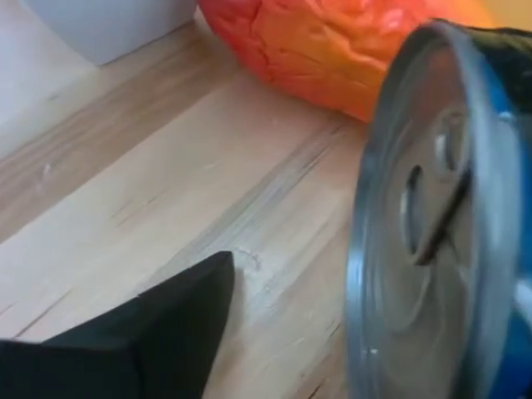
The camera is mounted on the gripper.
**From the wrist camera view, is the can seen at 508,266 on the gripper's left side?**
No.

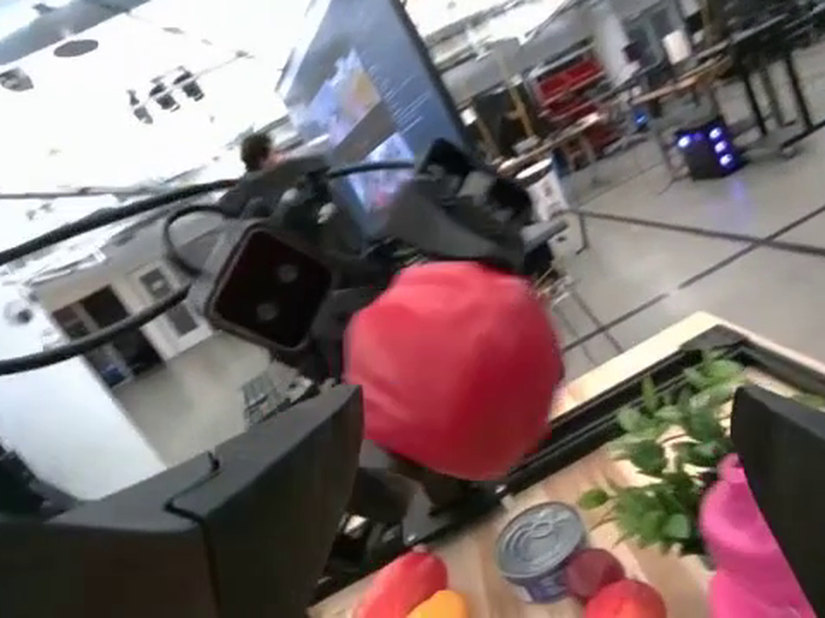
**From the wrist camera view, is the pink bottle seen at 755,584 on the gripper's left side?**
No.

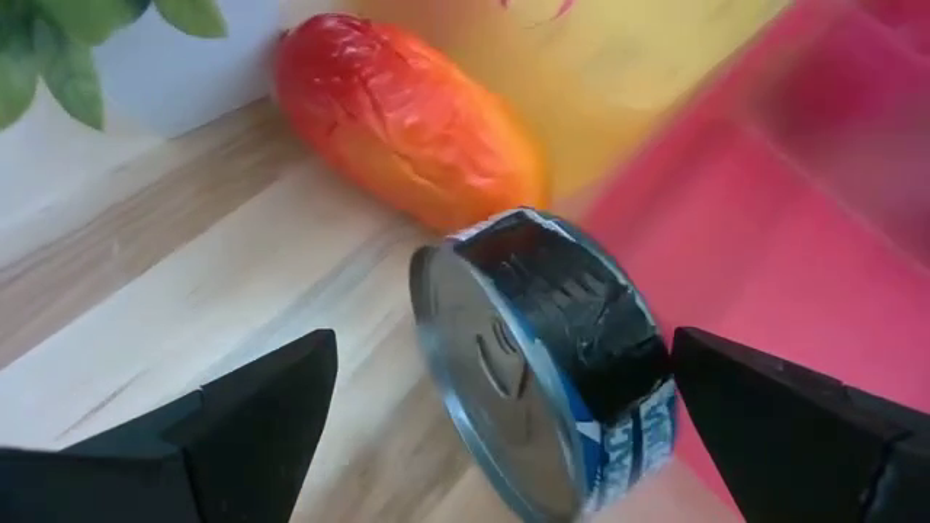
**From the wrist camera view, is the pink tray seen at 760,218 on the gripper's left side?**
No.

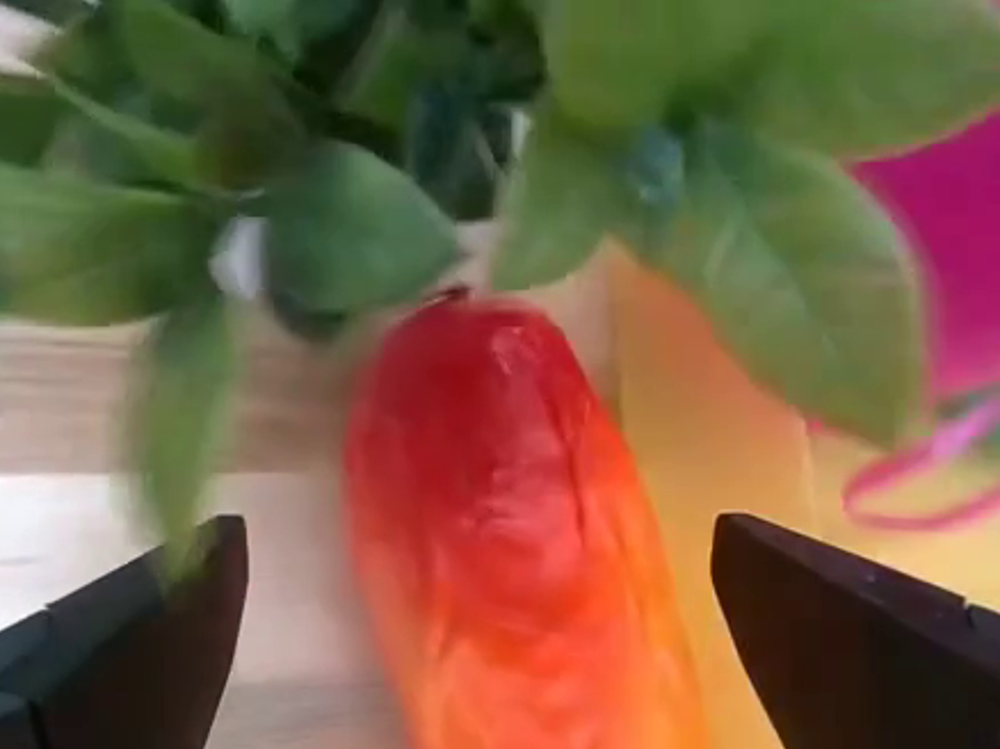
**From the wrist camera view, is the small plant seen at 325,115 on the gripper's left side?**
Yes.

